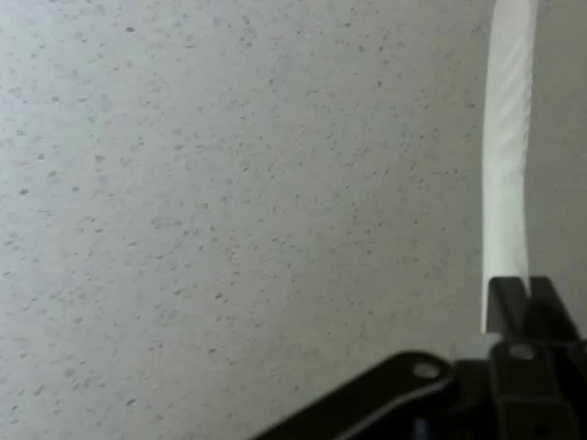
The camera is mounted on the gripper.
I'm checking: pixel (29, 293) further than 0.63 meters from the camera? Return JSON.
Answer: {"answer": false}
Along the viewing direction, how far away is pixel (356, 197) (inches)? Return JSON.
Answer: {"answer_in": 18.7}
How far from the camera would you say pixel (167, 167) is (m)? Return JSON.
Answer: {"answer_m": 0.403}
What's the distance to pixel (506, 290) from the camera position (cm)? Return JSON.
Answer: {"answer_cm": 15.2}
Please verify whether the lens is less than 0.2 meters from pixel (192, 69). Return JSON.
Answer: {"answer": false}
